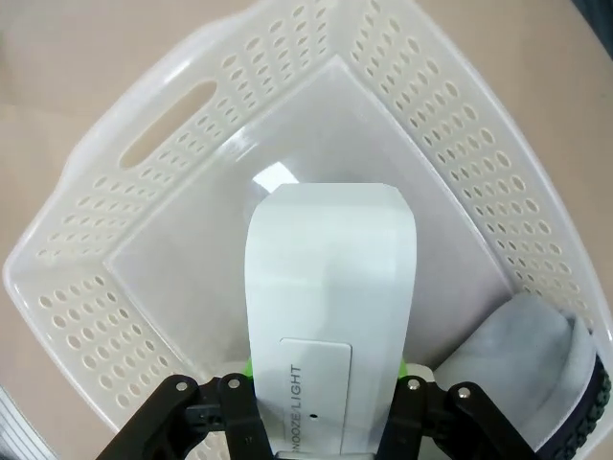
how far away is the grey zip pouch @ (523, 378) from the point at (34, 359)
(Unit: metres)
0.326 m
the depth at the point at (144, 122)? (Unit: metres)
0.125 m
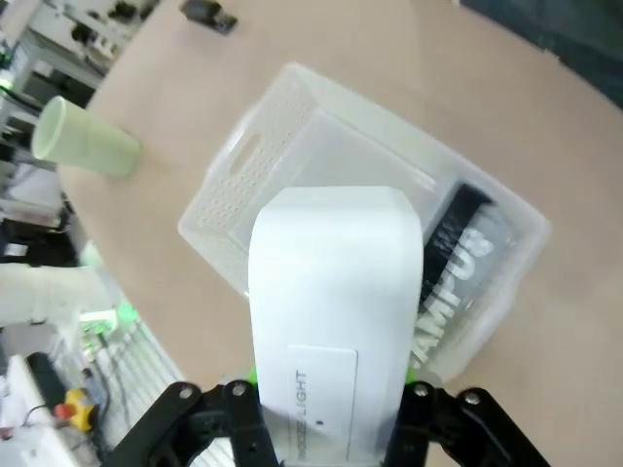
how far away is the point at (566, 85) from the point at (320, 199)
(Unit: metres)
0.388 m
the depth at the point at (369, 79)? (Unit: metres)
0.383 m
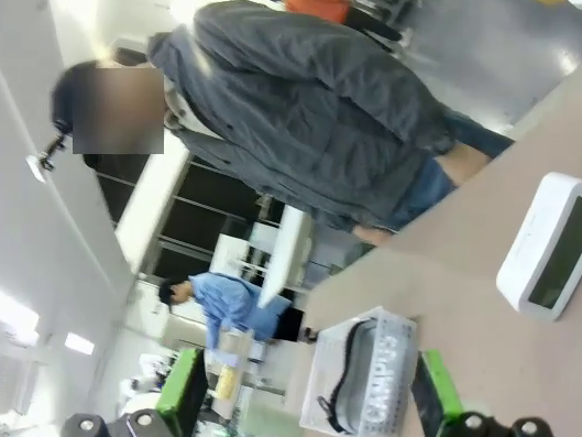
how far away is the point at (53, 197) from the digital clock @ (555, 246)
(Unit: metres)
2.883 m
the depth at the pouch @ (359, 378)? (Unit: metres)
0.592 m
